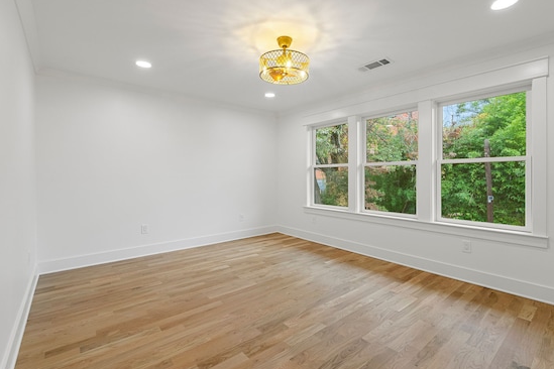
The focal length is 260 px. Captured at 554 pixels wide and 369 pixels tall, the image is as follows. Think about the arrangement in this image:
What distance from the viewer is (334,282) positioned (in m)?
2.99

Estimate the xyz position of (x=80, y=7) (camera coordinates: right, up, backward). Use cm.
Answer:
(-159, 143, -211)

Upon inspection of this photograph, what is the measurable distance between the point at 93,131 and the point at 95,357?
9.63 ft

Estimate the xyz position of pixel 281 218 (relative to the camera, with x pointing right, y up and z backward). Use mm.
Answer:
(94, -717, -5611)

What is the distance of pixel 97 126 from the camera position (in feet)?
12.0

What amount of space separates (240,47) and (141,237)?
3.08 metres

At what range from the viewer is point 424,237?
132 inches

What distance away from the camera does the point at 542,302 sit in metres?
2.48

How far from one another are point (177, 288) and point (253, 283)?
83 cm

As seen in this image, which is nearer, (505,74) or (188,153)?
(505,74)

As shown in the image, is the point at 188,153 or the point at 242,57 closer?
the point at 242,57

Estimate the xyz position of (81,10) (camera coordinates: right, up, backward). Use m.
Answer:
(-1.61, 1.44, -2.15)

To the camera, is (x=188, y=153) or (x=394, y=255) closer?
(x=394, y=255)

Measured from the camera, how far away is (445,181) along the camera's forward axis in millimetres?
3321

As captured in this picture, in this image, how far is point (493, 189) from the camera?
9.64 feet

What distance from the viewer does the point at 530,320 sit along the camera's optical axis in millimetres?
2194

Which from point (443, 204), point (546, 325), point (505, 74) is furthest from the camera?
point (443, 204)

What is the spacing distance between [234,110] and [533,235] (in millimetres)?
4547

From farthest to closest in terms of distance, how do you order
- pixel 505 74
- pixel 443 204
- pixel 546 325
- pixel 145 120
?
pixel 145 120
pixel 443 204
pixel 505 74
pixel 546 325

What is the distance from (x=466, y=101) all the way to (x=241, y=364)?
12.0ft

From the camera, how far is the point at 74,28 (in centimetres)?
241

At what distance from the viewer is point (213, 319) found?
2279mm

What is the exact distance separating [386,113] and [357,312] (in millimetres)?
2865
